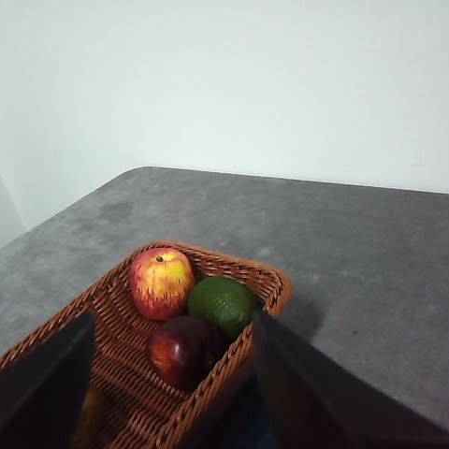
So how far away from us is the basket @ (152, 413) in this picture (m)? 0.357 metres
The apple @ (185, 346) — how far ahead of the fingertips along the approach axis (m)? 0.179 metres
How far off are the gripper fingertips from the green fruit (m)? 0.265 metres
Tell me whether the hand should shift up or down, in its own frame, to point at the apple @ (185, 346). down
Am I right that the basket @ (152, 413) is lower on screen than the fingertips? yes
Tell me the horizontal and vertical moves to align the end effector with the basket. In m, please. 0.017 metres left, then 0.207 metres down
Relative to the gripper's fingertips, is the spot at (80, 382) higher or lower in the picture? lower
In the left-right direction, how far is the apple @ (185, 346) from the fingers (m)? 0.011 metres right
